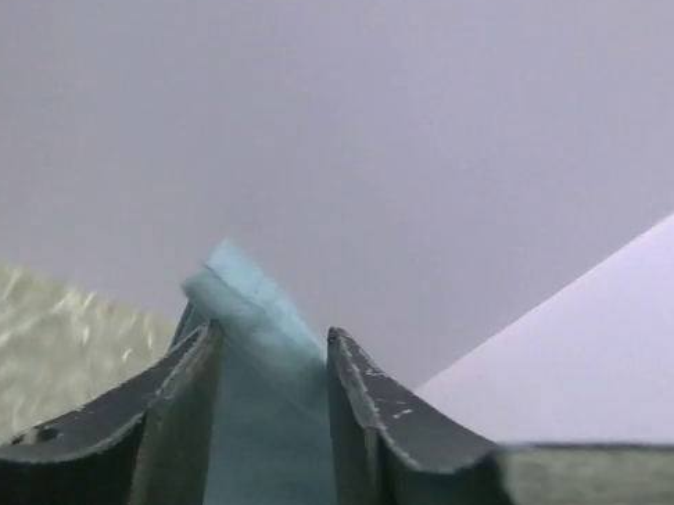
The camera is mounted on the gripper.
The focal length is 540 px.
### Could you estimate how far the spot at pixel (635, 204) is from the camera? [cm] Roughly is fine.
Close to 88 cm.

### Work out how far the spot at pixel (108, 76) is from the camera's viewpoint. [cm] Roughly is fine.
Estimated at 55 cm.

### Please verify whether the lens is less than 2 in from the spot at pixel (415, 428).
no

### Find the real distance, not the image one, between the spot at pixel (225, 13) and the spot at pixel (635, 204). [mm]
approx 692 mm

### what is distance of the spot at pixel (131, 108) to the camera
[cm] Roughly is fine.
Somewhere near 58 cm.

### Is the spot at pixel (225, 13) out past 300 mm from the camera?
yes

